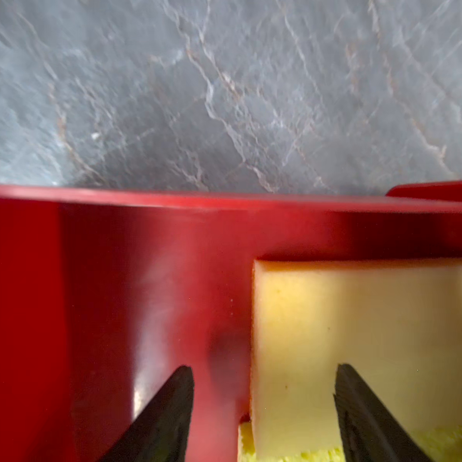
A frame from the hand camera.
Suppose a hand presses on the camera-view left side of the pale sponge near x=409, y=320 and shoves it sideways; will the pale sponge near x=409, y=320 go toward the gripper or away from the gripper? -> away from the gripper
If I rotate the picture 90 degrees clockwise, is the gripper below or above the lime sponge near x=447, y=445? -> above
Would the lime sponge near x=447, y=445 be right of centre in a horizontally flipped copy of this image? -> no
